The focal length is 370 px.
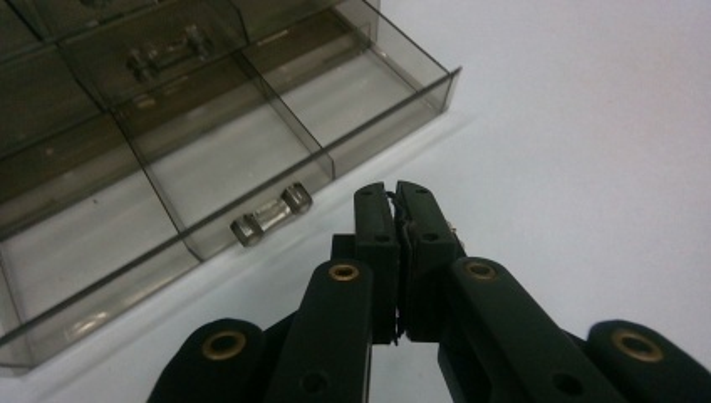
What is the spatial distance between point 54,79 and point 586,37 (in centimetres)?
28.9

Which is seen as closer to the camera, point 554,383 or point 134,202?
point 554,383

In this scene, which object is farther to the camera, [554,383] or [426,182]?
[426,182]

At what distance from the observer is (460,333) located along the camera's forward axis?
0.228 feet

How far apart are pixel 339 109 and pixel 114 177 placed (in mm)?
122

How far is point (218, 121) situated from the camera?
19.8cm

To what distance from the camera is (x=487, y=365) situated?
5.6 cm

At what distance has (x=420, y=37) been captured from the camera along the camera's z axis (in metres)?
0.236

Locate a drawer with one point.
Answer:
(254, 160)

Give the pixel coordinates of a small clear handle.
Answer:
(270, 212)

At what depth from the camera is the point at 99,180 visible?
0.596 ft

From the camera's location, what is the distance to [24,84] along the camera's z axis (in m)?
0.131

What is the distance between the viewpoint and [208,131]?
19.8 centimetres

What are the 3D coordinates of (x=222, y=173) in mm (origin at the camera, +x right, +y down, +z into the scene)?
(-69, -14, 187)

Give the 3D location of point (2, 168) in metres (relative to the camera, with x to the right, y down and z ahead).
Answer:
(-0.152, -0.014, 0.156)

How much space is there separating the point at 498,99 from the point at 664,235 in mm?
106

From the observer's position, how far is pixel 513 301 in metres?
0.063

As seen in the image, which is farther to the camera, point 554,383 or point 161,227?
point 161,227

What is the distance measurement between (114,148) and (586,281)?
0.778 feet
